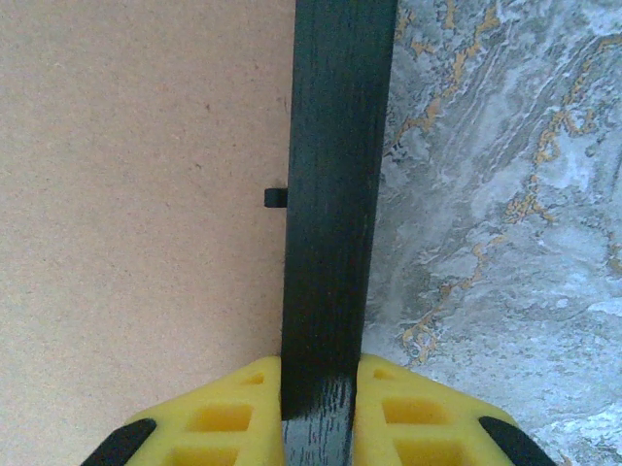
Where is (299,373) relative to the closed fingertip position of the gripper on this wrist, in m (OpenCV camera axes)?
(-0.004, -0.003, -0.004)

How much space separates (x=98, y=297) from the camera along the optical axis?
122mm

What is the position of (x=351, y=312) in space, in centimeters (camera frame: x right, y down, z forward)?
(0.9, 1.7, 8.3)

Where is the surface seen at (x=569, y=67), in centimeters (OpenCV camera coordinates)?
(5.8, -3.8, 8.5)

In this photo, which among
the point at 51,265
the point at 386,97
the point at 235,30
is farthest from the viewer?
the point at 51,265

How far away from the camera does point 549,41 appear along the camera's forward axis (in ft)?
0.28

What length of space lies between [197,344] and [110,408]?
47mm

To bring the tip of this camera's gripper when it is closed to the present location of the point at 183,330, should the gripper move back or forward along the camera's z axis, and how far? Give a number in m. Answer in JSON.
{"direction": "forward", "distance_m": 0.027}

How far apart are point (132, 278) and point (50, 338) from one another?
43 millimetres

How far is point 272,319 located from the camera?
114mm

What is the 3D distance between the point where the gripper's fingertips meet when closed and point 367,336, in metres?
0.02

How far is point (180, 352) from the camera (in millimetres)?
123

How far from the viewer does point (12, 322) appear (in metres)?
0.13

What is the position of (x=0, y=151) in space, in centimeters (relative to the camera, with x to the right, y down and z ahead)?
(-9.4, -2.5, 11.4)

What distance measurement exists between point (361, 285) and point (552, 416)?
0.253 feet

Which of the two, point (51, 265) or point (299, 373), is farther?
point (51, 265)

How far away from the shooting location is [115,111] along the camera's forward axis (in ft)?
0.34

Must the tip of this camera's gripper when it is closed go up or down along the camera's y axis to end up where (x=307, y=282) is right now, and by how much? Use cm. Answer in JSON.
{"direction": "up", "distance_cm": 2.5}

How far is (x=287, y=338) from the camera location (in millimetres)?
87

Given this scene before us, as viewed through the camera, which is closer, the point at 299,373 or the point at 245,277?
the point at 299,373

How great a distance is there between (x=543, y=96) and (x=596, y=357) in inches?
2.81

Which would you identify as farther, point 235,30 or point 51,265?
point 51,265

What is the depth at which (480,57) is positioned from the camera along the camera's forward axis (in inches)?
3.45

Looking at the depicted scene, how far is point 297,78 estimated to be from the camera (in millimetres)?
75

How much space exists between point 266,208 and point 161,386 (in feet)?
0.24

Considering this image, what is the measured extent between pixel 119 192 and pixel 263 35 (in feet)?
0.20

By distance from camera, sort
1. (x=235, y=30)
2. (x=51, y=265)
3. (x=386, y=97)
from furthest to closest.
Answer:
(x=51, y=265)
(x=235, y=30)
(x=386, y=97)
